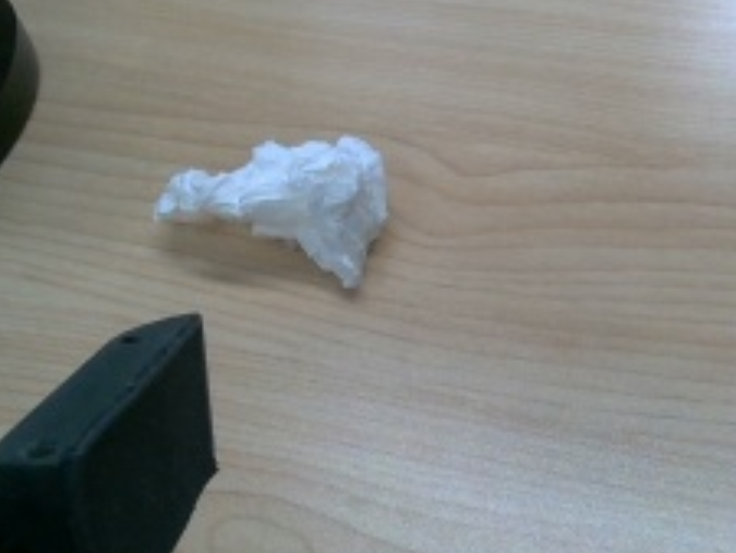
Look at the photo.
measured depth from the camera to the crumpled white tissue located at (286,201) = 0.186 meters
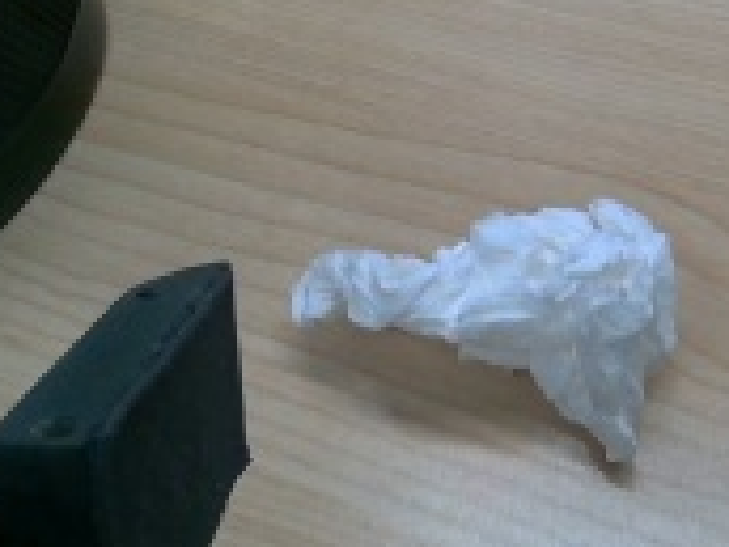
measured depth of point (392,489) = 0.160 meters
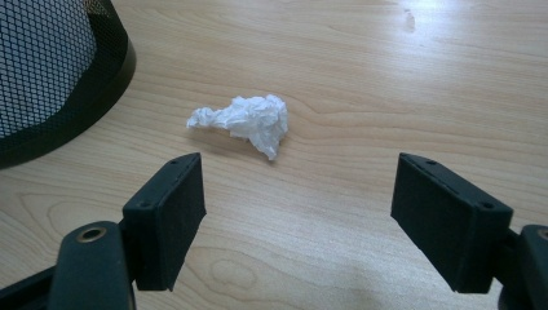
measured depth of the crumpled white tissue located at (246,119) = 0.168 meters
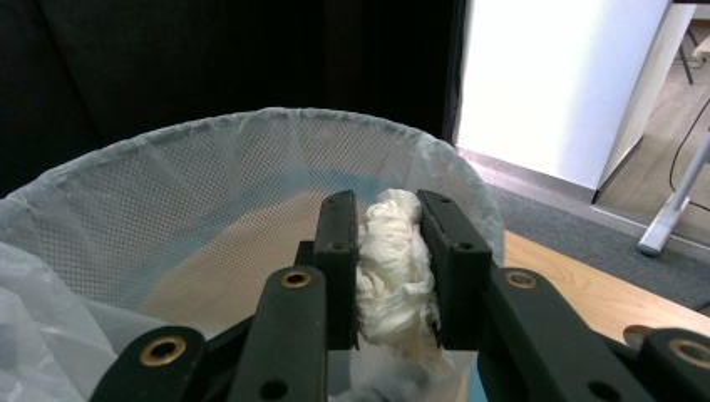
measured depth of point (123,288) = 0.237 meters
